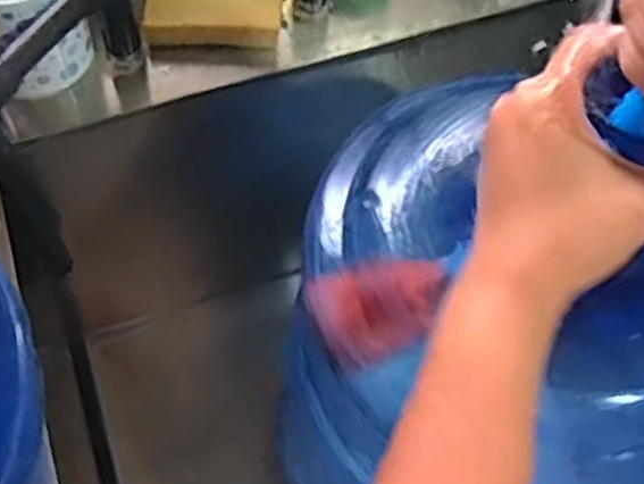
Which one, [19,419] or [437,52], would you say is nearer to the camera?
[19,419]

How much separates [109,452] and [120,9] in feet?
1.459

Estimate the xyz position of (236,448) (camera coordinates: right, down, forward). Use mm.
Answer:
(-91, 217, 909)

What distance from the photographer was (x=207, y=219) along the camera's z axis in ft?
3.493

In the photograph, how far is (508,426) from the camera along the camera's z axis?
1.169 feet

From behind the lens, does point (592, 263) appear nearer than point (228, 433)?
Yes

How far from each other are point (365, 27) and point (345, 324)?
0.310 metres

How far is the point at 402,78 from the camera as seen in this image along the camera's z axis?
0.720m

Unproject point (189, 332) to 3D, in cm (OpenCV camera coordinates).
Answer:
(-16.5, 11.2, 105.8)

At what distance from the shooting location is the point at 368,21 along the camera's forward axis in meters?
0.675

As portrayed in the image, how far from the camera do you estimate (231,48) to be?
25.21 inches

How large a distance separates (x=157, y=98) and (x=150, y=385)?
0.312 metres

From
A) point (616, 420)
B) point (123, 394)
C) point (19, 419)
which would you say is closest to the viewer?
point (19, 419)

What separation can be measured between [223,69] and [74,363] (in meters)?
0.317

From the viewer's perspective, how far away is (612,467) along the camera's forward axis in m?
0.486

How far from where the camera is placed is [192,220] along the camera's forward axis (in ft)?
3.459

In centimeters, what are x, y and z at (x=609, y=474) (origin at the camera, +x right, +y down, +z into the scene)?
(15.2, 12.3, 48.5)

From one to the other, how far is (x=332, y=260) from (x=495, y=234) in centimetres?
11.8

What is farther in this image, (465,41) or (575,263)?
(465,41)

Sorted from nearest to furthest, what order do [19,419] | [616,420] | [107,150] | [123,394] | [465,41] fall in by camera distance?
[19,419], [616,420], [465,41], [123,394], [107,150]

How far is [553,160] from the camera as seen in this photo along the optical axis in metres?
0.361

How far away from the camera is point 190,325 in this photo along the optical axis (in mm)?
1060

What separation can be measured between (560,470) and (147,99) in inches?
15.78
